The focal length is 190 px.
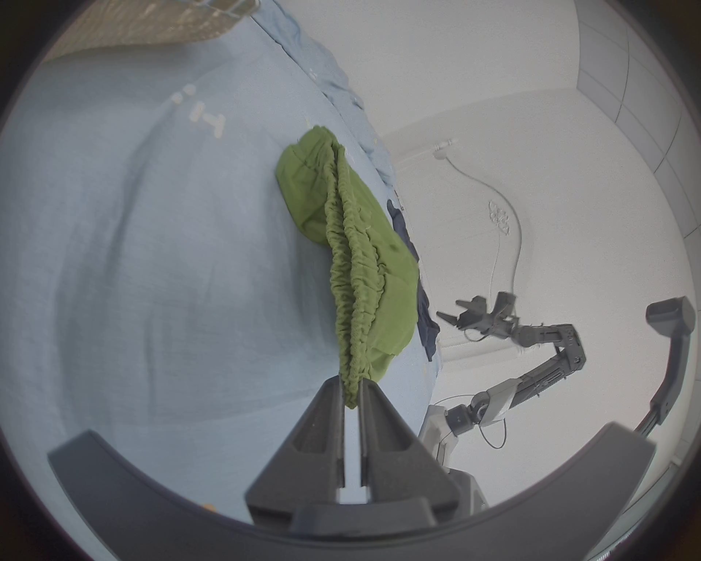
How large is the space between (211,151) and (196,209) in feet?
0.167

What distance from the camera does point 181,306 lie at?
0.071 m

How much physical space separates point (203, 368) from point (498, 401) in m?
0.567

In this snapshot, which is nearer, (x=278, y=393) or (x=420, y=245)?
(x=278, y=393)

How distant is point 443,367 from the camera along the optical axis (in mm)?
846

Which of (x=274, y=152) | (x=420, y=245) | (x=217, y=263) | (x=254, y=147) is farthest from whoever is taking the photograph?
(x=420, y=245)

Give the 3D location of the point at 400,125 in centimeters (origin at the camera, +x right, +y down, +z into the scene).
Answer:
(47.1, -145.3, 143.0)

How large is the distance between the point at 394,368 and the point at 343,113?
0.731m

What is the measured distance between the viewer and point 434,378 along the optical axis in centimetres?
67.4

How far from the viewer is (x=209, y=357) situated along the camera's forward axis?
3.01 inches

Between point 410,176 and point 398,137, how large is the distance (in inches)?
24.27

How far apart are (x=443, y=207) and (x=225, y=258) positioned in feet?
3.982

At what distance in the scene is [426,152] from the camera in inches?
46.04

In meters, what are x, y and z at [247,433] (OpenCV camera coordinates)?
(-0.055, 0.083, 0.077)

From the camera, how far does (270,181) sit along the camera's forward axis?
0.150 m

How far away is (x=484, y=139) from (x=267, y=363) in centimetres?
168.9

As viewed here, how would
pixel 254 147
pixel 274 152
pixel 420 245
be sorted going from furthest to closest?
1. pixel 420 245
2. pixel 274 152
3. pixel 254 147

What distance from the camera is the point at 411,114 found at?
1.324 m

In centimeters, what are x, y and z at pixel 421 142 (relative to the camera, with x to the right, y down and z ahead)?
(58.7, -114.2, 130.2)

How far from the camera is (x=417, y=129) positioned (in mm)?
1351

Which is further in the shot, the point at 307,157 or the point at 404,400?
the point at 404,400

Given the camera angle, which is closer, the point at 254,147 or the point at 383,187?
the point at 254,147

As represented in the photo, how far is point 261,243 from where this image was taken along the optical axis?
0.418ft
